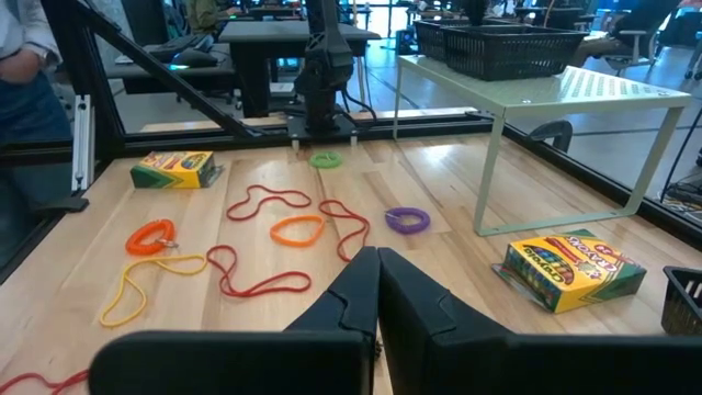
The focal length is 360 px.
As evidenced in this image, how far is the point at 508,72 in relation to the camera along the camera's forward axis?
0.443 meters

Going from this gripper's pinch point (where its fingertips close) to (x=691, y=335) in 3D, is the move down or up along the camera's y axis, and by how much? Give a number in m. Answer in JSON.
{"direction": "down", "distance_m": 0.080}

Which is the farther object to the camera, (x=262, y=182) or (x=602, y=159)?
(x=602, y=159)

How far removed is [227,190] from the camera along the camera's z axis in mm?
505

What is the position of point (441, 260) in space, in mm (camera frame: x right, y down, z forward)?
(99, 63, 377)

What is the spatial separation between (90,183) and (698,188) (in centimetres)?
306.3

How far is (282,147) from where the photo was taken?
0.646m

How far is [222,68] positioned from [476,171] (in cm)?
77.1

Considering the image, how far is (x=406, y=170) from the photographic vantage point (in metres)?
0.568

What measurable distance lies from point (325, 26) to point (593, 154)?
2946 millimetres

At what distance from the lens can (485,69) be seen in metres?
0.447

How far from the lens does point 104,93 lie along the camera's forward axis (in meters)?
0.559

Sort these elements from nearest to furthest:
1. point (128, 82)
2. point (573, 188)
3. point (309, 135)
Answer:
point (573, 188) → point (309, 135) → point (128, 82)

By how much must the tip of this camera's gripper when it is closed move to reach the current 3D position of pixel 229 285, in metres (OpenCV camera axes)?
(-0.124, 0.063, 0.232)

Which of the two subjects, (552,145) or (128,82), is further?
(128,82)

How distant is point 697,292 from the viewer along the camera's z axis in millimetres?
288

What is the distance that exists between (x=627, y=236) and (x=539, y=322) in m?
0.210

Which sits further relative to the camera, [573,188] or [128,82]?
[128,82]

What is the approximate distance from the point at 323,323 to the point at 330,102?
0.610m

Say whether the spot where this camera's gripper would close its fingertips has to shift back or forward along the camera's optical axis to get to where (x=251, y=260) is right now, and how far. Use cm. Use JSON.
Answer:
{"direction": "forward", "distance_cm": 26.5}

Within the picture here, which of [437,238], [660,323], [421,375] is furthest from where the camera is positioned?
[437,238]

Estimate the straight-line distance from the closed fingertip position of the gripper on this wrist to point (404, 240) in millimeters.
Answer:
304

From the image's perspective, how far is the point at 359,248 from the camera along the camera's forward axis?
39.4 centimetres

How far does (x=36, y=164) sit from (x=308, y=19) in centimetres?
51.3

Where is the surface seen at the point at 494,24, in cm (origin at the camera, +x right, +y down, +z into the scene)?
(23.4, -28.1, 56.6)

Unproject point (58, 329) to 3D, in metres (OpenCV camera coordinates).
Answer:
(-0.242, 0.108, 0.295)

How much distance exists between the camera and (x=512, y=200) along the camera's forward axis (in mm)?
491
